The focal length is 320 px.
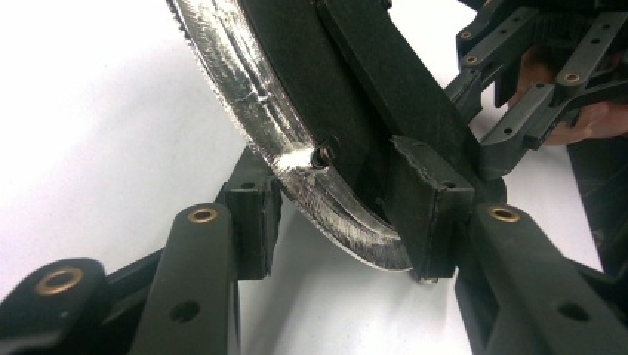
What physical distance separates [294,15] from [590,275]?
92 mm

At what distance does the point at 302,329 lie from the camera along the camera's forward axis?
0.382 feet

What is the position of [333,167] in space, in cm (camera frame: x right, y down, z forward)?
(0.6, -0.3, 9.2)

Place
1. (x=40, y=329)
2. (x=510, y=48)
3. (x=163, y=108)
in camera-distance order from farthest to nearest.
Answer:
(x=510, y=48)
(x=163, y=108)
(x=40, y=329)

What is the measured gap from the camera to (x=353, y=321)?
12.4 centimetres

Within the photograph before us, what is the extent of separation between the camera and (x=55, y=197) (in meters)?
0.114

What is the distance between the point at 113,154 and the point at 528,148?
17.3 centimetres

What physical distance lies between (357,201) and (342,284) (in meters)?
0.050

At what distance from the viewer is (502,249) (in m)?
0.061

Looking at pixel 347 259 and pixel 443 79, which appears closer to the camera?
pixel 347 259

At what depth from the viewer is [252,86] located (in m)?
0.079

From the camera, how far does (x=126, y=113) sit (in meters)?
0.144

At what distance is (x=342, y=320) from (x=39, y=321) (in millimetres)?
98

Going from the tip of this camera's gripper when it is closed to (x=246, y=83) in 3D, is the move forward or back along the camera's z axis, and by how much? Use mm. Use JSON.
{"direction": "back", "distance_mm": 29}

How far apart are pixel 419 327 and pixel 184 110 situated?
0.145 meters

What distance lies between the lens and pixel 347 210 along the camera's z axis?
3.79 inches

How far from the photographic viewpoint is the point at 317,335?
0.383 feet

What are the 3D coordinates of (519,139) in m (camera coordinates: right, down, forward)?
(0.086, -0.016, 0.133)

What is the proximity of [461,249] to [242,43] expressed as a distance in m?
0.071

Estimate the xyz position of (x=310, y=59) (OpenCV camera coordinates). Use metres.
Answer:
(-0.001, -0.033, 0.091)

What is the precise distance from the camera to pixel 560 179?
239 mm

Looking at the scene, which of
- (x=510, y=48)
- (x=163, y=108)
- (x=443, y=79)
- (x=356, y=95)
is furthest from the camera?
(x=443, y=79)

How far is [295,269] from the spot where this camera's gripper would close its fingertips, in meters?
0.048

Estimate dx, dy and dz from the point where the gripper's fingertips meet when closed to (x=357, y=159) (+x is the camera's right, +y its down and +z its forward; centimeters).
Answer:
(0.9, -0.1, -0.9)

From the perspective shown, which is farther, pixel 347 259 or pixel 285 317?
pixel 347 259

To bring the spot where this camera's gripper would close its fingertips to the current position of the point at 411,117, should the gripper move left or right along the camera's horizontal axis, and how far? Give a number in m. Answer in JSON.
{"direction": "right", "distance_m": 0.029}

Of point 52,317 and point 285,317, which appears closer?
point 52,317
